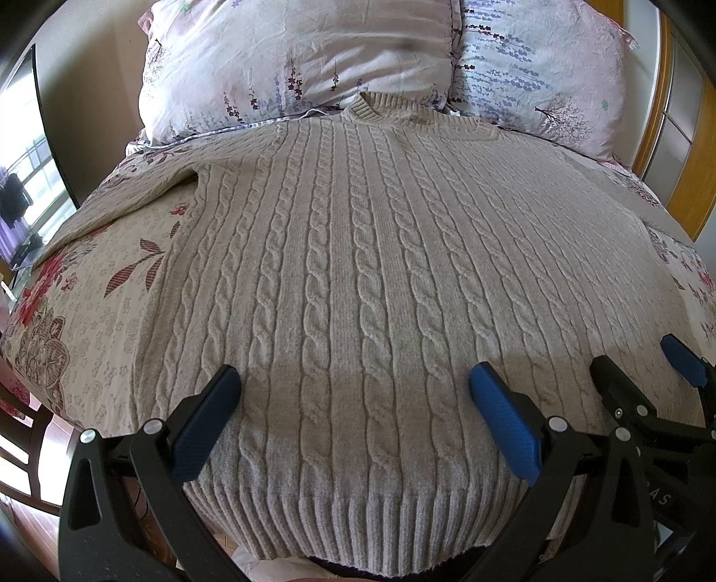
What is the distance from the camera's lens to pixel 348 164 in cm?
22.6

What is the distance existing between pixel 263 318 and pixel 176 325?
0.051 meters

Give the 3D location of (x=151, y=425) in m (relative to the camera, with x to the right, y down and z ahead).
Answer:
(-0.064, 0.042, 0.061)

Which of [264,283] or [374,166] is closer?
[264,283]

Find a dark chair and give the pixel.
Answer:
(22, 430)

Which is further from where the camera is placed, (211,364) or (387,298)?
(387,298)

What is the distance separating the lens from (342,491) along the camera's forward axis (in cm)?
8.1

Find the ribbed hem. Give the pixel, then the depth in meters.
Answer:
(358, 524), 0.074 meters

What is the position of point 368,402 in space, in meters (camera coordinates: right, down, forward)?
(0.005, 0.043, 0.103)

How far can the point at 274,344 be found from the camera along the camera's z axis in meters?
0.118

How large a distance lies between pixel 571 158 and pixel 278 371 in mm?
525

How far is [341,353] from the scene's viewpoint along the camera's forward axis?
0.116 metres

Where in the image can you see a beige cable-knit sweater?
[358, 268]

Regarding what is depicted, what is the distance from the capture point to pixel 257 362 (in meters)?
0.112

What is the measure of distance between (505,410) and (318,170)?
21.7 centimetres

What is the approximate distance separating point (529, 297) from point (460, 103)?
15.28 inches

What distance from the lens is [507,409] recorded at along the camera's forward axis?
76mm

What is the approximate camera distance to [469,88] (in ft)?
1.065

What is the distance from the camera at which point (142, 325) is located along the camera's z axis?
12.0 centimetres

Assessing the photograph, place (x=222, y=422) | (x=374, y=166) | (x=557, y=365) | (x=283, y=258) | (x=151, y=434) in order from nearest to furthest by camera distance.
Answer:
(x=151, y=434) < (x=222, y=422) < (x=557, y=365) < (x=283, y=258) < (x=374, y=166)
